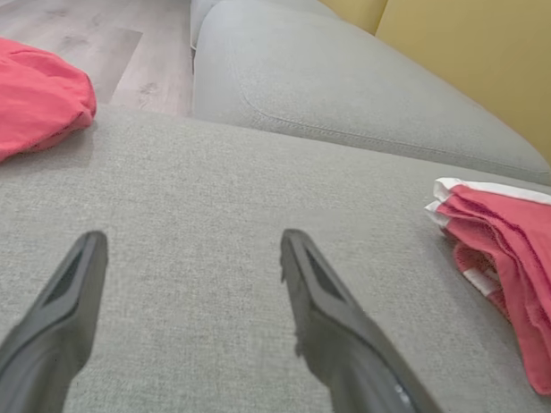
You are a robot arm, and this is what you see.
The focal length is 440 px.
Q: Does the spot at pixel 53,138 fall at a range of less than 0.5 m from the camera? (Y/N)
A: Y.
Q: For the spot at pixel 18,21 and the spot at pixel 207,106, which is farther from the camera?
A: spot at pixel 18,21
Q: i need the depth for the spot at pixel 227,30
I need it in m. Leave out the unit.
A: 1.101
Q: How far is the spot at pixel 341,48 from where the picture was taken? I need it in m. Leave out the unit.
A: 1.030
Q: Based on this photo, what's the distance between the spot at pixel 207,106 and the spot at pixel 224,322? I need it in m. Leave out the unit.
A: 0.691
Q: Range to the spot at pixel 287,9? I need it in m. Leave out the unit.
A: 1.418
